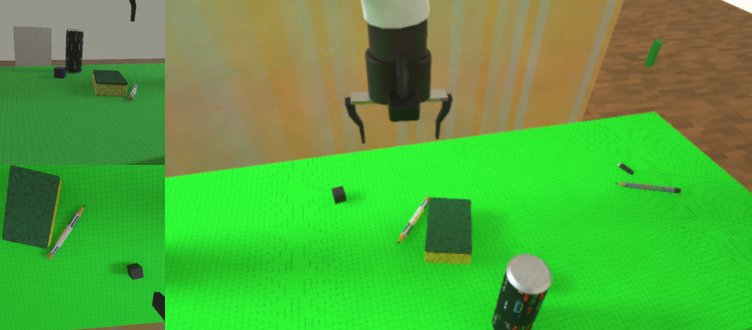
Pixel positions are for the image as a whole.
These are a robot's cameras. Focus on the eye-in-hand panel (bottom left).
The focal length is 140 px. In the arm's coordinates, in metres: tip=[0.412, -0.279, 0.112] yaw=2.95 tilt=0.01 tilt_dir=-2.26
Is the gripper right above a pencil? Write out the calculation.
Pencil: pixel (65, 233)
Spot straight below the gripper: (75, 243)
Gap right in the image ≈ -0.018 m
Gap up in the image ≈ 0.019 m
Image right, in the arm's axes = (cos(yaw), sin(yaw)) = (cos(2.95), sin(2.95)) = (-0.982, 0.190)
Image up, in the arm's axes = (-sin(yaw), cos(yaw)) = (-0.190, -0.982)
Move = gap right × image right + gap up × image up = -0.018 × (-0.982, 0.190) + 0.019 × (-0.190, -0.982) = (0.014, -0.022) m
Goal = tip + move = (0.412, -0.279) + (0.014, -0.022) = (0.426, -0.301) m
Length of the move = √(0.014² + (-0.022)²) = 0.026 m
Lined up (within 0.02 m)? 0.026 ≥ 0.02, so no
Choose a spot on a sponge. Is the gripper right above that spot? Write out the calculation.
Sponge: pixel (30, 207)
Spot straight below the gripper: (75, 243)
Gap right in the image ≈ -0.066 m
Gap up in the image ≈ 0.063 m
Image right, in the arm's axes = (cos(yaw), sin(yaw)) = (cos(2.95), sin(2.95)) = (-0.982, 0.190)
Image up, in the arm's axes = (-sin(yaw), cos(yaw)) = (-0.190, -0.982)
Move = gap right × image right + gap up × image up = -0.066 × (-0.982, 0.190) + 0.063 × (-0.190, -0.982) = (0.053, -0.074) m
Goal = tip + move = (0.412, -0.279) + (0.053, -0.074) = (0.465, -0.353) m
Length of the move = √(0.053² + (-0.074)²) = 0.091 m
Lined up (within 0.02 m)? 0.091 ≥ 0.02, so no
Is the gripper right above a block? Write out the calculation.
Block: pixel (135, 271)
Spot straight below the gripper: (75, 243)
Gap right in the image ≈ 0.105 m
Gap up in the image ≈ -0.046 m
Image right, in the arm's axes = (cos(yaw), sin(yaw)) = (cos(2.95), sin(2.95)) = (-0.982, 0.190)
Image up, in the arm's axes = (-sin(yaw), cos(yaw)) = (-0.190, -0.982)
Move = gap right × image right + gap up × image up = 0.105 × (-0.982, 0.190) + (-0.046) × (-0.190, -0.982) = (-0.094, 0.065) m
Goal = tip + move = (0.412, -0.279) + (-0.094, 0.065) = (0.318, -0.214) m
Length of the move = √((-0.094)² + 0.065²) = 0.114 m
Lined up (within 0.02 m)? 0.114 ≥ 0.02, so no
